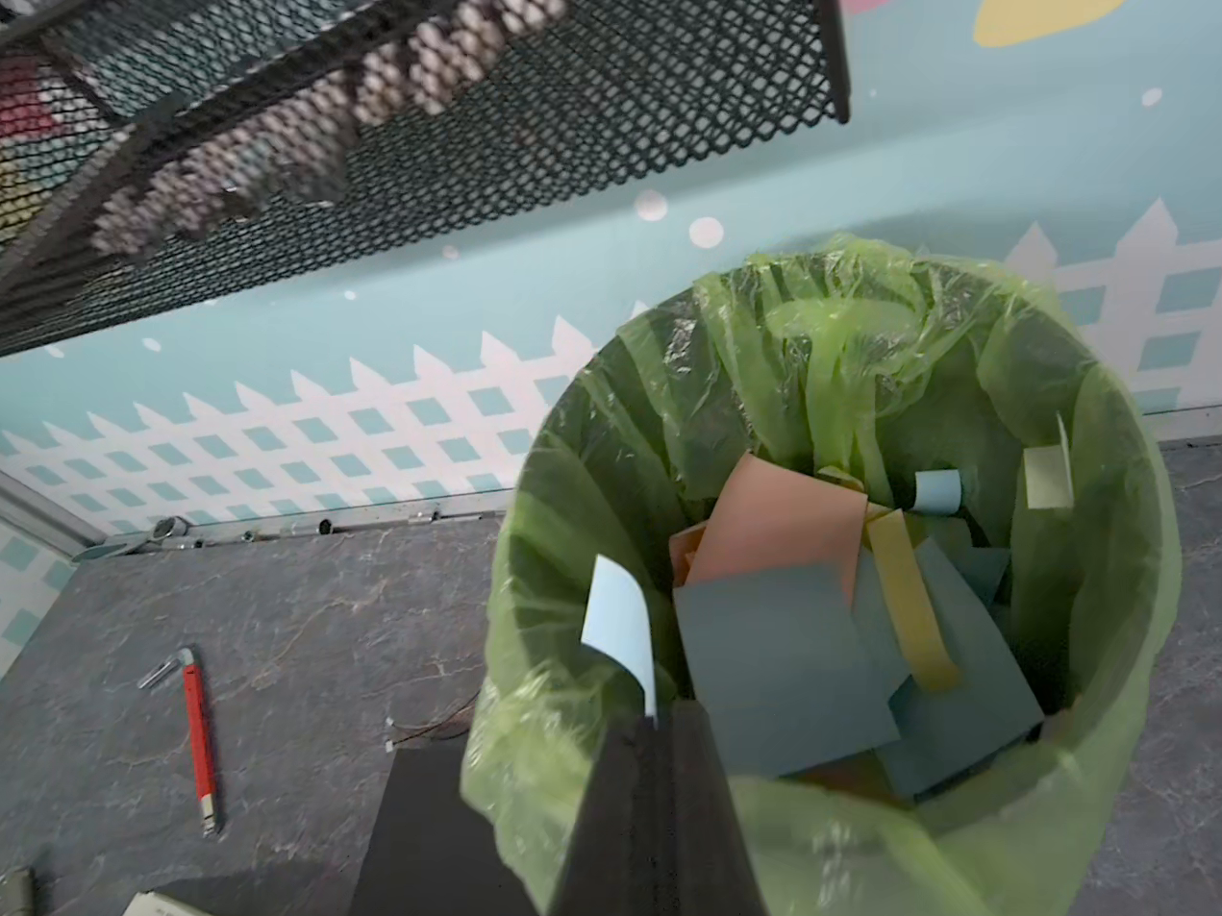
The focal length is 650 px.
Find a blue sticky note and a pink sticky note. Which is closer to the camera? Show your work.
Blue sticky note: pixel (792, 693), depth ≈ 26.0 cm
Pink sticky note: pixel (785, 517), depth ≈ 29.0 cm
Comparison: 26.0 < 29.0
Answer: blue sticky note
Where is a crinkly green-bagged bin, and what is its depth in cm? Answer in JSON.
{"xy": [869, 360], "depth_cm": 27.5}
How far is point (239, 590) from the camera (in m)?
0.617
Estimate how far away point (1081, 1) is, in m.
0.286
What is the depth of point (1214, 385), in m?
0.439
